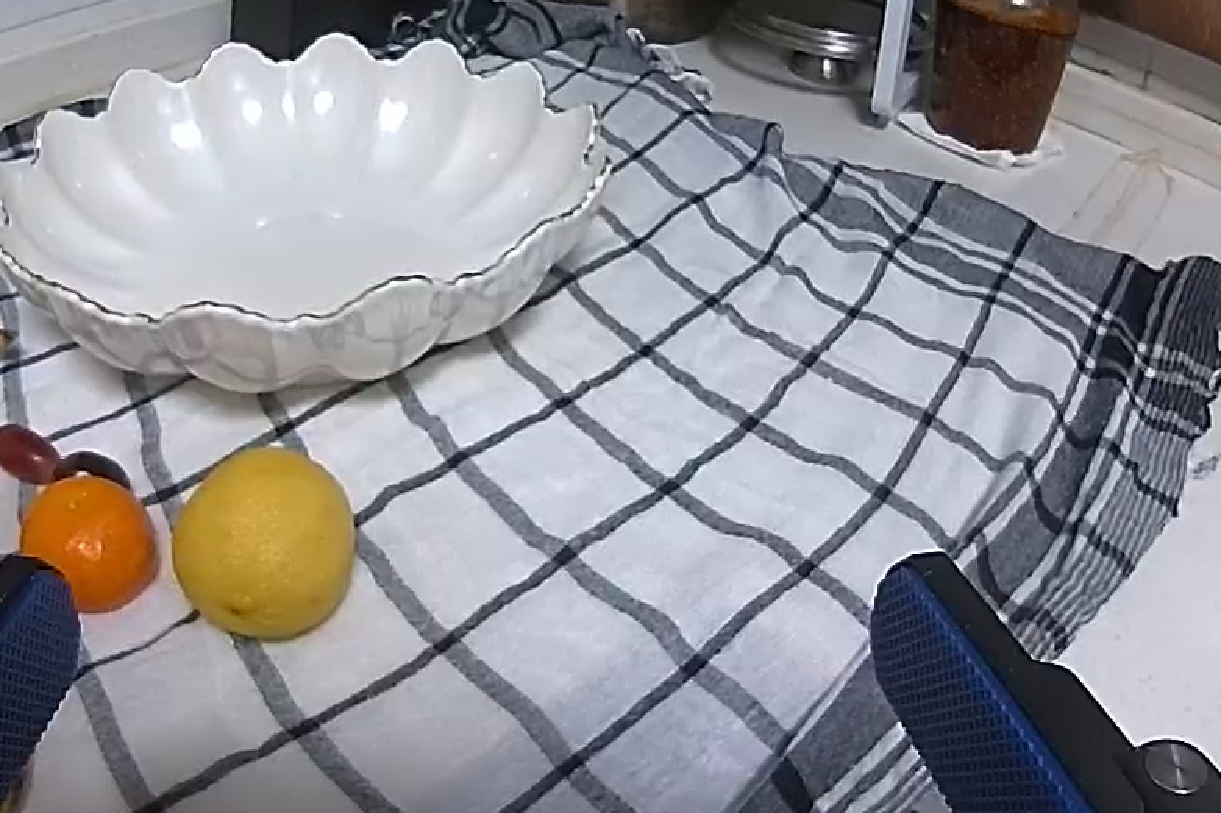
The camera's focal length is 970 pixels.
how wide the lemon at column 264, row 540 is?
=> About 5.3 centimetres.
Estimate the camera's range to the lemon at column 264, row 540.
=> About 26.4 centimetres.
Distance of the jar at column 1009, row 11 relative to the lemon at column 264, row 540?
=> About 55.0 centimetres.
